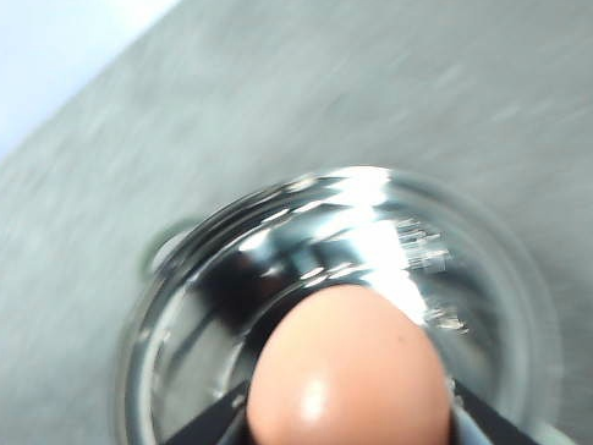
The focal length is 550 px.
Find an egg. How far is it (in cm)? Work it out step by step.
Location: (349, 400)
Edge pixels: (249, 423), (449, 411)
Span in pixels = √((449 − 249)² + (423 − 411)²) = 200 px
Actual span ≈ 4.0 cm
Depth = focal length × actual span / span in pixels = 550 × 4.0 / 200 = 11.0 cm
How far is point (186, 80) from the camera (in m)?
0.681
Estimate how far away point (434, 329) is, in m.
0.352
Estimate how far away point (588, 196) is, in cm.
45.5
